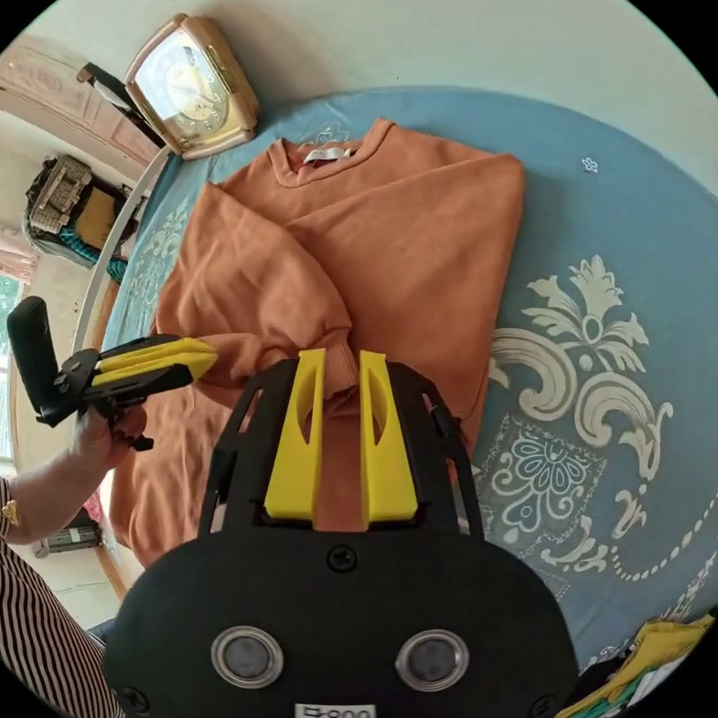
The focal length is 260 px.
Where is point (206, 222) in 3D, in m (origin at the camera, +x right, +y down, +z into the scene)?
(-0.298, -0.271, 0.410)

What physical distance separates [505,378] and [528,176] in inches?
10.24

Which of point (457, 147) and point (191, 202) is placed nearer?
point (457, 147)

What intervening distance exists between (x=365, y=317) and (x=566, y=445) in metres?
0.25

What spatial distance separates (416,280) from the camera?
25.3 centimetres

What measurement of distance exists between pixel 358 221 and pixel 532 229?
20.8 centimetres

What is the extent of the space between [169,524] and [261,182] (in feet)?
2.31

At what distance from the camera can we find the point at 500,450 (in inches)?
8.75

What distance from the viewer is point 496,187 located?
8.55 inches

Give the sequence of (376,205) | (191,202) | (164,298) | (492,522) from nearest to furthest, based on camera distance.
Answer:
1. (492,522)
2. (376,205)
3. (164,298)
4. (191,202)

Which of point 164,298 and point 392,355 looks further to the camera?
point 164,298

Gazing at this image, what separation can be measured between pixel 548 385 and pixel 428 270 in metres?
0.17

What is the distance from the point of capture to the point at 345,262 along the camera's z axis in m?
0.29

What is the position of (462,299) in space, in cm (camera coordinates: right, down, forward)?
(9.9, -5.6, 23.0)

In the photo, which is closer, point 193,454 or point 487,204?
point 487,204

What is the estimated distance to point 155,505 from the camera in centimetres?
38.3

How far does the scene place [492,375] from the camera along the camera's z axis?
237mm

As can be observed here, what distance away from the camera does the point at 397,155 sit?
0.29 metres

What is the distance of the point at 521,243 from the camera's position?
9.31 inches

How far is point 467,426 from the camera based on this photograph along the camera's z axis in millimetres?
217

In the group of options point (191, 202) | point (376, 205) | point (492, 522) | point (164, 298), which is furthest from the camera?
point (191, 202)

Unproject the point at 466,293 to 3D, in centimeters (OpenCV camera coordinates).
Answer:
(10.2, -6.3, 22.9)

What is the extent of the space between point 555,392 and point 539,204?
0.714ft
